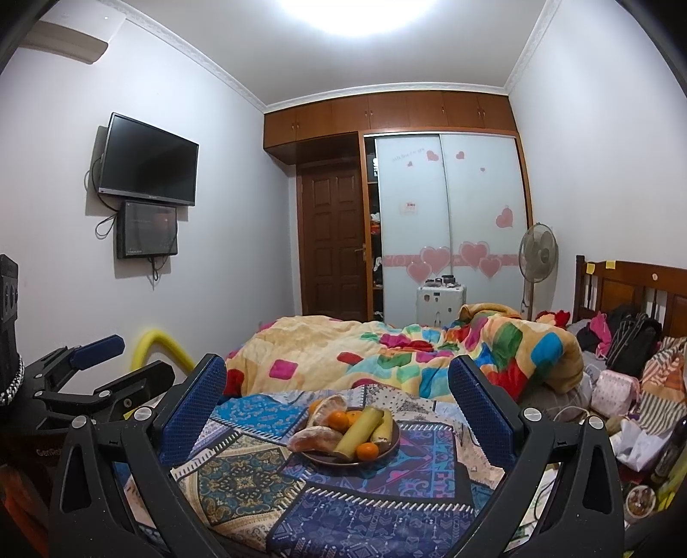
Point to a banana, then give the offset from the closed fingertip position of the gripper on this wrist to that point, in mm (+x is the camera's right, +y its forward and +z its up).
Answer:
(384, 426), offset (83, 273, -205)

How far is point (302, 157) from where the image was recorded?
2769 millimetres

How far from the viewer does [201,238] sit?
1.662m

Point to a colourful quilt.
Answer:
(387, 348)

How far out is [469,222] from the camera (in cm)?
203.2

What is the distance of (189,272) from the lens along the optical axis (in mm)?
1542

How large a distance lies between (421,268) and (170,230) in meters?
1.924

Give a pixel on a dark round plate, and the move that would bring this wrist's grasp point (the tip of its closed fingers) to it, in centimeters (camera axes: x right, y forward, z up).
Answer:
(329, 460), offset (-1.1, 23.3, -24.8)

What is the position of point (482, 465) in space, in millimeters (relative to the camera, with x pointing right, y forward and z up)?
(247, 318, -303)

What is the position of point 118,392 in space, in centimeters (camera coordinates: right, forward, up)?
(-11.3, 9.5, -5.6)

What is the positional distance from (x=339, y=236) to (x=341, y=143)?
1.038 m

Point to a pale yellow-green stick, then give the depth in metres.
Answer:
(359, 428), 0.386 metres

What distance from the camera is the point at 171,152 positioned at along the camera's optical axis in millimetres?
1207

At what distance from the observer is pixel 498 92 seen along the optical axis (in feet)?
5.583

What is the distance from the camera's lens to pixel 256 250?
237.3cm

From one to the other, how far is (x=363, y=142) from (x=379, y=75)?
0.705 m

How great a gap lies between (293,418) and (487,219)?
2.193 meters

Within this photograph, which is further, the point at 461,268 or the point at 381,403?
the point at 461,268

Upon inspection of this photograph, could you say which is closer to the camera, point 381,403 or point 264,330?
point 381,403

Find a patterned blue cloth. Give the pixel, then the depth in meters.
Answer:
(357, 492), 0.296 meters

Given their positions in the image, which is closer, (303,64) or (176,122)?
(176,122)

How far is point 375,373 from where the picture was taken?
0.767 m
